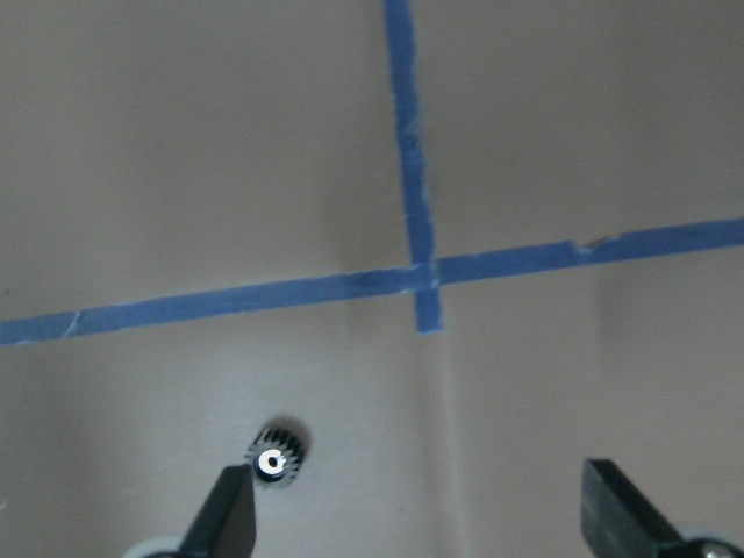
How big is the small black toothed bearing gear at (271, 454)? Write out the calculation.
Real span ≈ 2.1 cm
Endpoints: (251, 446), (299, 466)
Span in pixels = √((299 - 251)² + (466 - 446)²) = 52 px
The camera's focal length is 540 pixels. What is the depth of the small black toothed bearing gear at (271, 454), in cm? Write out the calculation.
Depth = focal length × real span / span in pixels = 540 × 2.1 / 52 = 21.8 cm
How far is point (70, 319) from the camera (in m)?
0.22
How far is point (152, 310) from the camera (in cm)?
21.6
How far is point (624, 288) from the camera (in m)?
0.20
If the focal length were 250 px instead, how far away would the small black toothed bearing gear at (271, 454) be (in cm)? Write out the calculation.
Depth = focal length × real span / span in pixels = 250 × 2.1 / 52 = 10.1 cm
